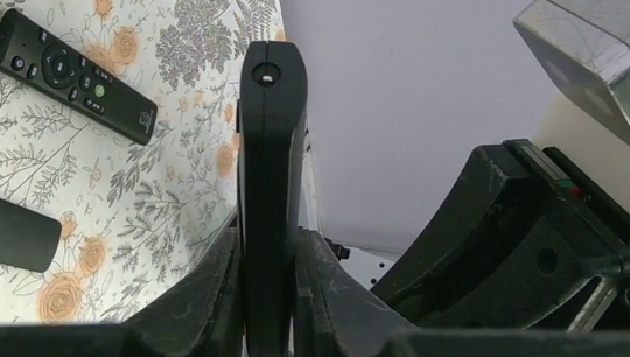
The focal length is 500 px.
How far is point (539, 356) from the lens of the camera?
34 millimetres

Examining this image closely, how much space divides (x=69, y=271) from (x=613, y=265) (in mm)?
350

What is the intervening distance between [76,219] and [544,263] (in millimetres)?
328

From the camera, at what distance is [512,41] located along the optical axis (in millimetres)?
660

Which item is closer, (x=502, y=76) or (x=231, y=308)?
(x=231, y=308)

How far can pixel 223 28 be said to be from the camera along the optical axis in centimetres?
55.5

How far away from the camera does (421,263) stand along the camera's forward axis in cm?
18.4

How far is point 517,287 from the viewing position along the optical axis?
0.508ft

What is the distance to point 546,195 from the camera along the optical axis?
0.16 meters

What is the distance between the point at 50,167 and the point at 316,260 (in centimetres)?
29.7

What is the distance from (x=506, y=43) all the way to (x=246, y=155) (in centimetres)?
65.1

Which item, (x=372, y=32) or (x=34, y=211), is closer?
(x=34, y=211)

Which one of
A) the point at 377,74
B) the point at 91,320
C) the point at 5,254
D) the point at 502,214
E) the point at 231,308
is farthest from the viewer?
the point at 377,74

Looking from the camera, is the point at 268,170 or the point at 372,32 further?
the point at 372,32

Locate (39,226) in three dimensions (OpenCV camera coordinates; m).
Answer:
(-0.188, 0.033, 0.328)

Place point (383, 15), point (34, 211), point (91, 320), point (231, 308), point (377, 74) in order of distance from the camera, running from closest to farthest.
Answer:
point (231, 308), point (34, 211), point (91, 320), point (383, 15), point (377, 74)

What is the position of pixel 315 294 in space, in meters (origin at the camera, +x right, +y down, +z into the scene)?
(0.000, 0.021, 0.092)

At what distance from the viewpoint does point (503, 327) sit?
6.13 inches

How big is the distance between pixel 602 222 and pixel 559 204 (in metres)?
0.01

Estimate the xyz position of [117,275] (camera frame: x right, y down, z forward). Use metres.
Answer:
(-0.169, 0.083, 0.416)

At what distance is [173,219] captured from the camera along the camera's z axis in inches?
19.31

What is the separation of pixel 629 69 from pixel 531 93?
0.62 meters

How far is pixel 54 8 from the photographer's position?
332 mm
